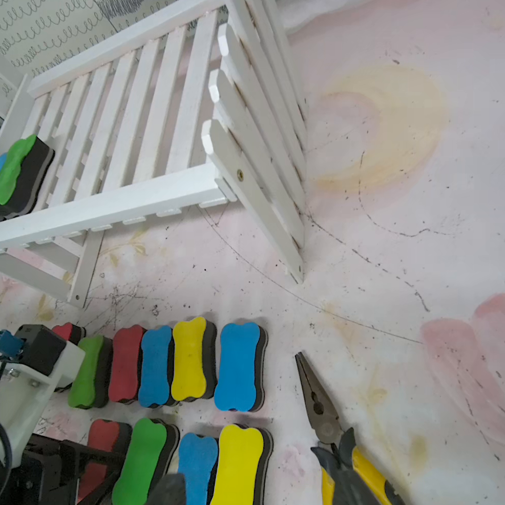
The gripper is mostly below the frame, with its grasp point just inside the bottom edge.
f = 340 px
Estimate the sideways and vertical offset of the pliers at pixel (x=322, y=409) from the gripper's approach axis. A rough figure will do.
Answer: 2 inches right; 4 inches down
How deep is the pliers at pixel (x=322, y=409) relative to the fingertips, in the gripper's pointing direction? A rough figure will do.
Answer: 5 inches
